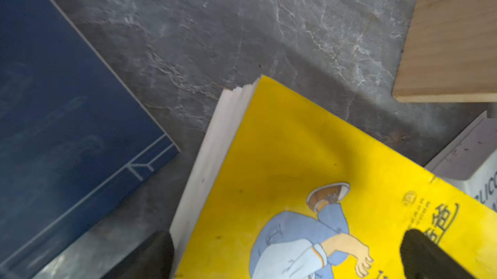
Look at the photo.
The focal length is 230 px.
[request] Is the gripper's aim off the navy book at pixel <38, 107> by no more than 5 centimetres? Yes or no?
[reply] no
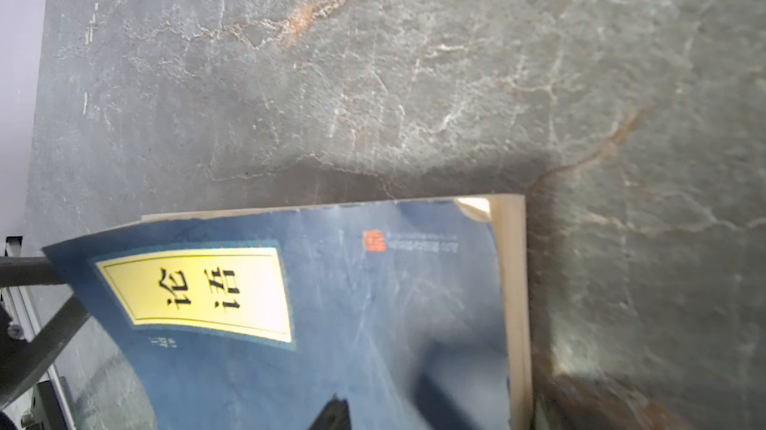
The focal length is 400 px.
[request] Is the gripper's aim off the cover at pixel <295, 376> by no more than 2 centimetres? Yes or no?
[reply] no
